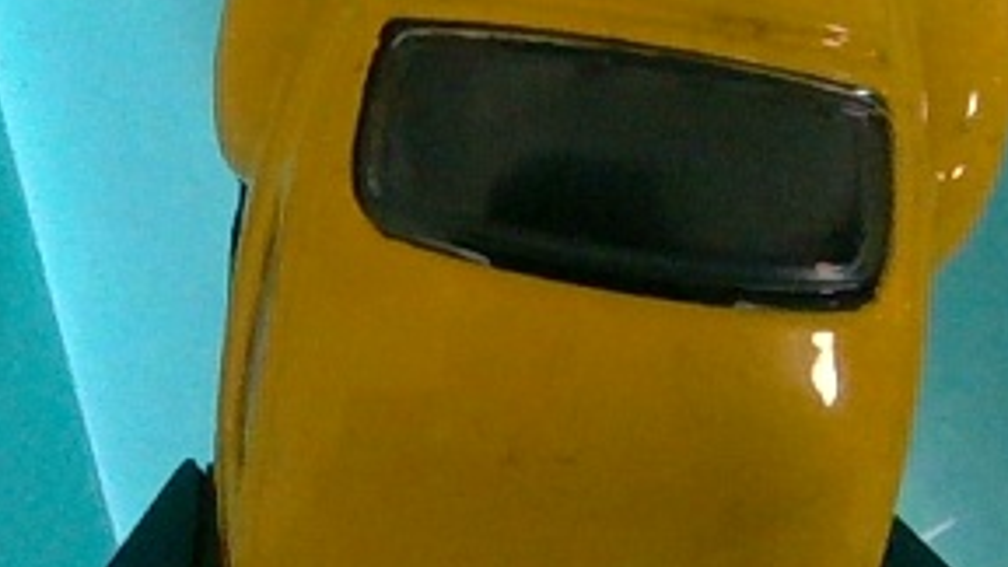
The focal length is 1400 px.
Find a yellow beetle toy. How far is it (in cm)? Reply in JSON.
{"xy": [600, 271], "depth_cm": 6.8}
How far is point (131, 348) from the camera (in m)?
0.230
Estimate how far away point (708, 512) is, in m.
0.070
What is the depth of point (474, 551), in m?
0.071
